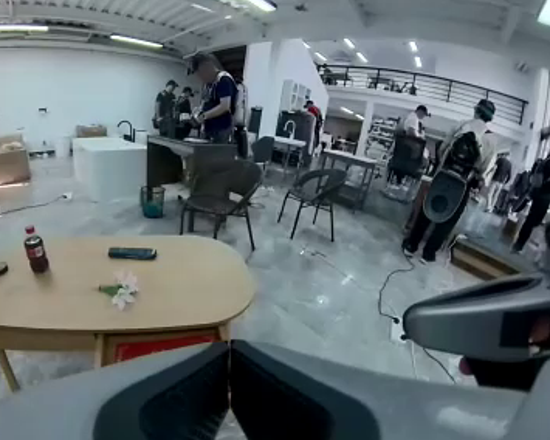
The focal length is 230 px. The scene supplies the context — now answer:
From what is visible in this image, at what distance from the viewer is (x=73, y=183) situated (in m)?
2.43

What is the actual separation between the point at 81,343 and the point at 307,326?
1.08 metres

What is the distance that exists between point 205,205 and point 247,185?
1.164 feet

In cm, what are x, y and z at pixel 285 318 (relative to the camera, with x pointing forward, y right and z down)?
(126.3, 7.1, 54.9)

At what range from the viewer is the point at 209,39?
4.34 meters

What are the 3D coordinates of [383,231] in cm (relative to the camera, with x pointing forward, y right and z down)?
(293.0, 137.9, 14.0)

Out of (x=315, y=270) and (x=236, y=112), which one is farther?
(x=236, y=112)

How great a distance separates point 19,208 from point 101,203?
0.93 meters

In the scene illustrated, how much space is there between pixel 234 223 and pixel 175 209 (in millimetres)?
648

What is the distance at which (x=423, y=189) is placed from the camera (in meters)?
2.86

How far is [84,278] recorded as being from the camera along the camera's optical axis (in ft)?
1.85

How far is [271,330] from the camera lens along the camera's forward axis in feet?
3.79

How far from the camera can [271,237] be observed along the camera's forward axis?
215.8 cm

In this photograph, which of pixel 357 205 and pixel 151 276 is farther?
pixel 357 205

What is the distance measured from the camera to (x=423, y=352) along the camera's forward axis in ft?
3.89

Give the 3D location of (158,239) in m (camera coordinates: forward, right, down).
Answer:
(0.884, -0.475, 0.079)

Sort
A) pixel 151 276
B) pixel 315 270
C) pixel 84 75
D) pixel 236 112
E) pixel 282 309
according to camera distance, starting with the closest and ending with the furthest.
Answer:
pixel 151 276
pixel 282 309
pixel 315 270
pixel 236 112
pixel 84 75

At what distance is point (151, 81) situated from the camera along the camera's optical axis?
437.2 cm

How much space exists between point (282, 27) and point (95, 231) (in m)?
4.32

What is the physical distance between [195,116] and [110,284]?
1853mm

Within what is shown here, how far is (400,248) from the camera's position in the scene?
255.0cm

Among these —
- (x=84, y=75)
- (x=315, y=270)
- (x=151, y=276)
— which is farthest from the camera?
(x=84, y=75)

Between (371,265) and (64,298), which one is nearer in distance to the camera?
(64,298)
